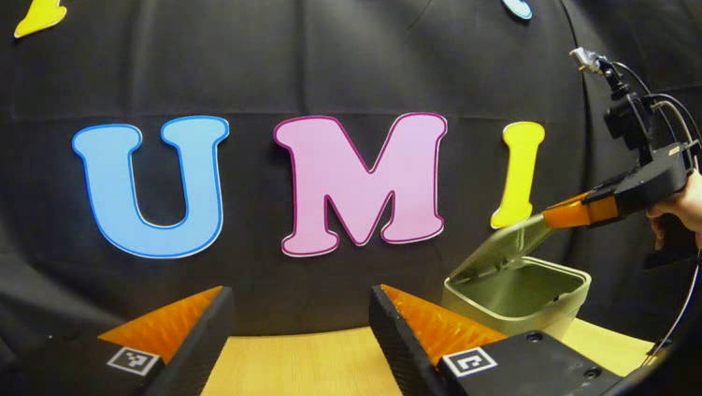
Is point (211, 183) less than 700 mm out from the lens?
Yes.
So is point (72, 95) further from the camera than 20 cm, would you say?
Yes.
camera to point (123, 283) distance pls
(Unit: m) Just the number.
0.497
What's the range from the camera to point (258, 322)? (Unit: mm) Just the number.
616
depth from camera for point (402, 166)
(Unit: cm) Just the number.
57.3
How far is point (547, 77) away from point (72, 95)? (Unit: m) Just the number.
1.145
